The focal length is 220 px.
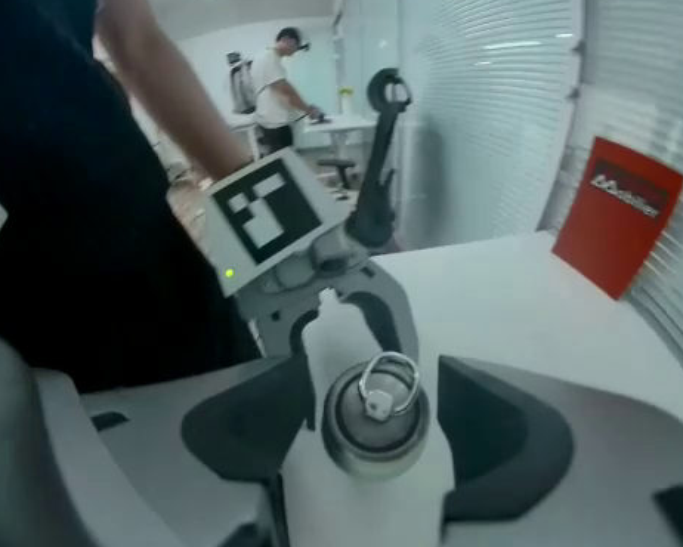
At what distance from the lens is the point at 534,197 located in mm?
423

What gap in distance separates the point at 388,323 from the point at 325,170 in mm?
2959

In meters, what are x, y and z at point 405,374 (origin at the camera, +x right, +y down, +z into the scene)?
(0.034, 0.057, 0.116)

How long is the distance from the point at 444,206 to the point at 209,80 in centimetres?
441.6

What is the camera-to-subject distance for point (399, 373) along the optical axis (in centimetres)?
11.6

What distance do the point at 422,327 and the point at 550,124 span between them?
541 mm

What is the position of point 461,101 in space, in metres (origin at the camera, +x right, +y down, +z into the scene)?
(0.414, -0.607, 0.580)

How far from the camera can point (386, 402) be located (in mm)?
108

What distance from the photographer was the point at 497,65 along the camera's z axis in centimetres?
37.0

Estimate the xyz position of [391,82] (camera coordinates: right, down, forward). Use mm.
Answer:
(168, -719, 648)

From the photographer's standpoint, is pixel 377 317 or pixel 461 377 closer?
pixel 461 377

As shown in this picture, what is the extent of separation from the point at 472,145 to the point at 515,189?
25.1cm

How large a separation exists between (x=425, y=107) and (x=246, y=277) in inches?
44.49

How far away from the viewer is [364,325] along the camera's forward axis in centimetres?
30.9

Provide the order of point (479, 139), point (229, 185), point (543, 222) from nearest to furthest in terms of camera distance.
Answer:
point (229, 185) < point (543, 222) < point (479, 139)

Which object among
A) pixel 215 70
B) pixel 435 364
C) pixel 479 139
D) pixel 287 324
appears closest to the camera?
pixel 287 324

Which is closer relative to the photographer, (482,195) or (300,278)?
(300,278)

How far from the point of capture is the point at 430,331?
0.29 meters

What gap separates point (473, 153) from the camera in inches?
24.33

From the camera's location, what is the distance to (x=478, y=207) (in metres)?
0.68

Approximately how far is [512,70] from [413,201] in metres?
0.91

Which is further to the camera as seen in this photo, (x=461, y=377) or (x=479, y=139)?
(x=479, y=139)

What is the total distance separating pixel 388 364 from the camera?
12.0cm
